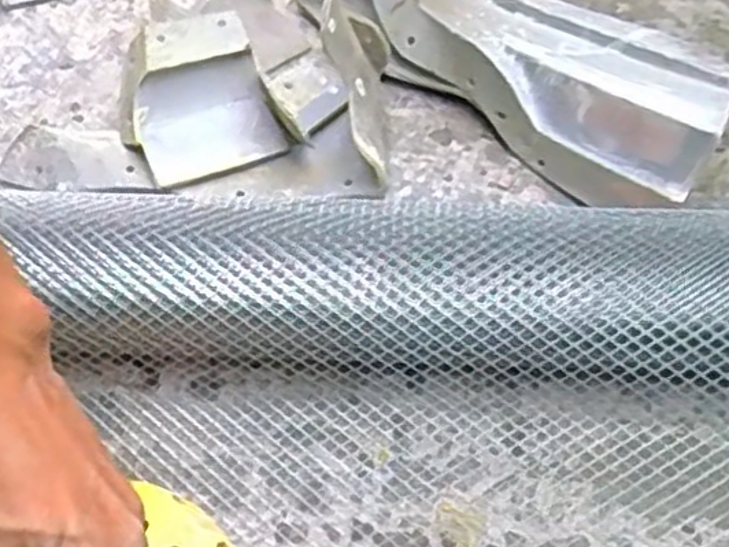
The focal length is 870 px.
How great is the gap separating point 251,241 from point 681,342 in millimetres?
244

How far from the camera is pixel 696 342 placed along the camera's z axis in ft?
1.58

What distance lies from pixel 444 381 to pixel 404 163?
213 mm

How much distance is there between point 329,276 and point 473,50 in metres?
0.26

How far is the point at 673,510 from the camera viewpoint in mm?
484

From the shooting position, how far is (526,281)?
0.48 meters

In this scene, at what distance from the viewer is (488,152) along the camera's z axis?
65.6cm

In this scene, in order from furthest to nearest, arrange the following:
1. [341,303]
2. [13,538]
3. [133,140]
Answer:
1. [133,140]
2. [341,303]
3. [13,538]

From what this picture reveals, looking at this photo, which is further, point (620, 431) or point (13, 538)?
point (620, 431)

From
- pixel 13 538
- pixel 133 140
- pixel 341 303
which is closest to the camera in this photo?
pixel 13 538

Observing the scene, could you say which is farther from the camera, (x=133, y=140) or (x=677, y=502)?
(x=133, y=140)

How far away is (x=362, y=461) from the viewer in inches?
19.82

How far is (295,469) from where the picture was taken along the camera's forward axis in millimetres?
503

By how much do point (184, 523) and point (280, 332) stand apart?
0.11m

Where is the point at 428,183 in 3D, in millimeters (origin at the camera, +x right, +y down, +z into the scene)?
(47, -67, 639)

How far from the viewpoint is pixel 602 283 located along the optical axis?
48.4cm

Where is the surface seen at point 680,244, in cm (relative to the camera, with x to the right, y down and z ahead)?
(17.8, -1.6, 49.5)

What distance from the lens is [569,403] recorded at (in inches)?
19.53

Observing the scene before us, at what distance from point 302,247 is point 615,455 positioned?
8.30 inches

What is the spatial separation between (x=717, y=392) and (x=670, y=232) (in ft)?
0.30

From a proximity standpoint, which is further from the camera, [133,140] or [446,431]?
[133,140]

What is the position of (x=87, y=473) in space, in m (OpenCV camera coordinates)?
(-0.102, 0.074, 0.318)

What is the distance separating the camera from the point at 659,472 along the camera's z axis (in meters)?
0.49
